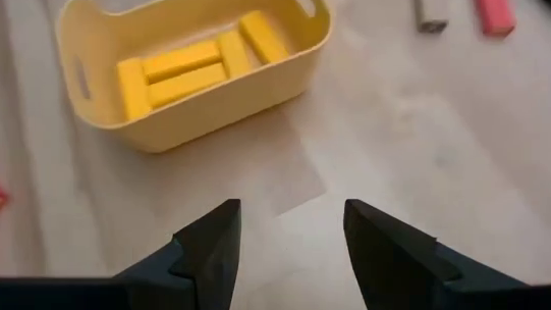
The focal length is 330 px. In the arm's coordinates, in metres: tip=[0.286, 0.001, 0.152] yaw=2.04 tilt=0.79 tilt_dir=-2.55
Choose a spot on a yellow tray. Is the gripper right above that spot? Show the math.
Yellow tray: at (103, 38)
Where the gripper would land: (303, 261)
Offset right in the picture: about -0.173 m
Offset up in the picture: about 0.192 m
Picture right, in the arm's axes = (cos(yaw), sin(yaw)) = (cos(2.04), sin(2.04)) = (-0.452, 0.892)
Picture up, in the arm's axes = (-sin(yaw), cos(yaw)) = (-0.892, -0.452)
Move = offset right * picture right + offset up * picture up = -0.173 * (-0.452, 0.892) + 0.192 * (-0.892, -0.452) = (-0.093, -0.241) m
Goal = tip + move = (0.286, 0.001) + (-0.093, -0.241) = (0.193, -0.240) m
Length of the move = sqrt((-0.093)^2 + (-0.241)^2) = 0.258 m
Lined up (within 0.02 m)? 0.258 >= 0.02, so no
